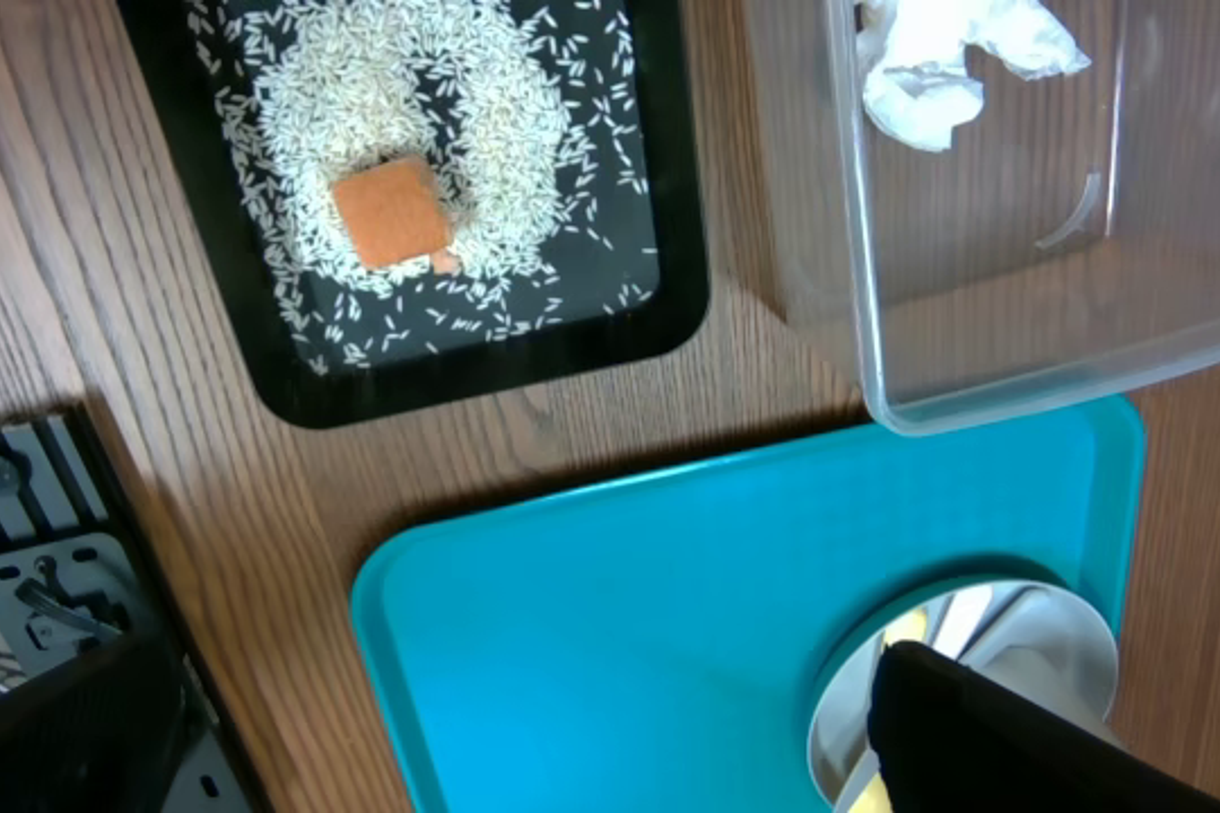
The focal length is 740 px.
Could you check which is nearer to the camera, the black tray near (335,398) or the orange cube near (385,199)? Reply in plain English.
The closer one is the orange cube.
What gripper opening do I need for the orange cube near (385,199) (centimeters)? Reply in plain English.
I'd say 3.6 cm.
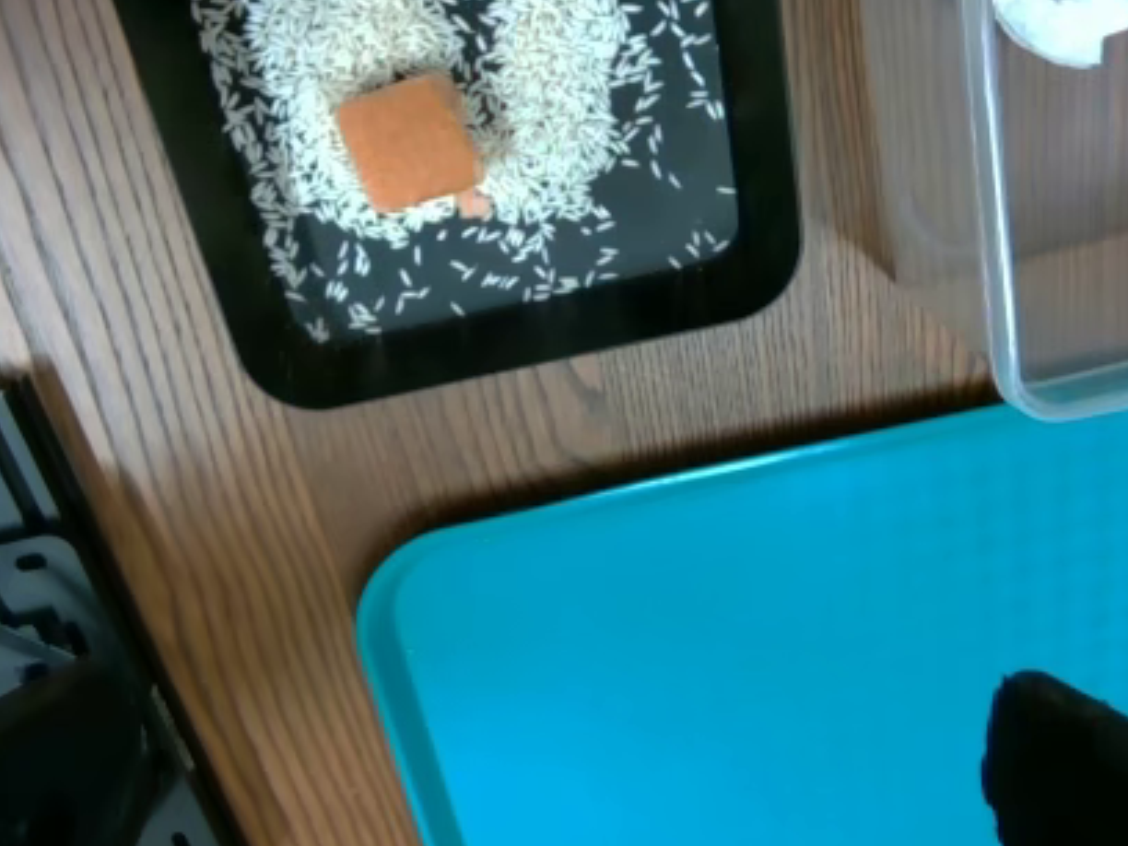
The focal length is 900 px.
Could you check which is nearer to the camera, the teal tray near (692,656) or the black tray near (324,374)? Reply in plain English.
The closer one is the black tray.
